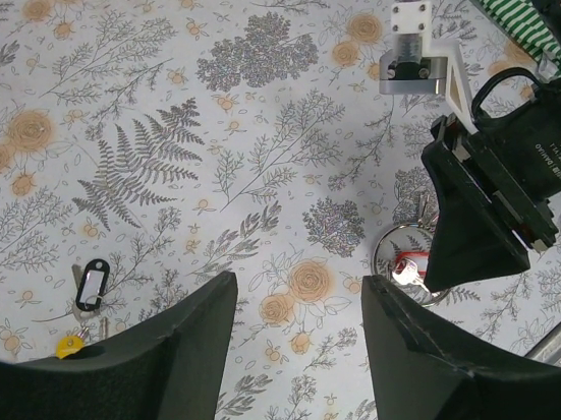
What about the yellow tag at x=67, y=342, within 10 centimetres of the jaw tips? Nope
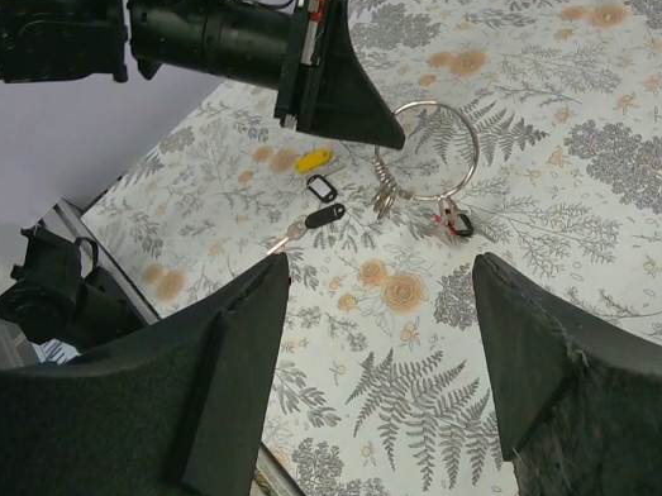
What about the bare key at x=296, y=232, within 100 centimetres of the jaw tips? Yep
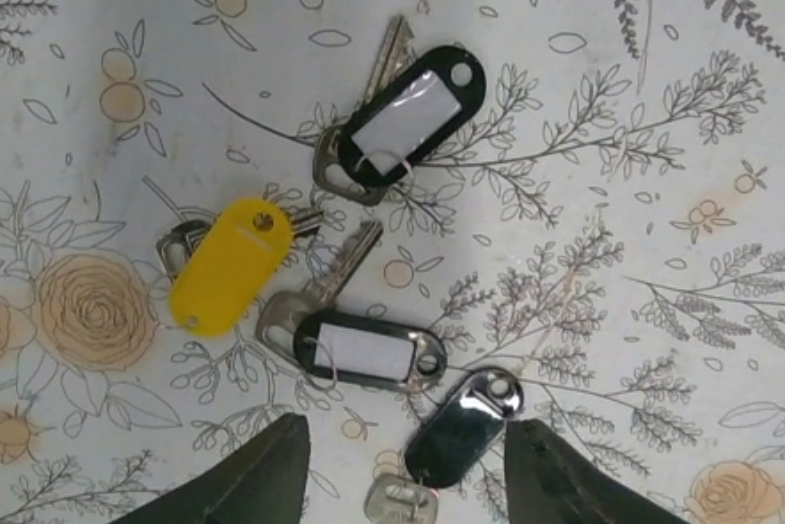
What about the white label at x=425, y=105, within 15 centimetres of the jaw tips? Yep
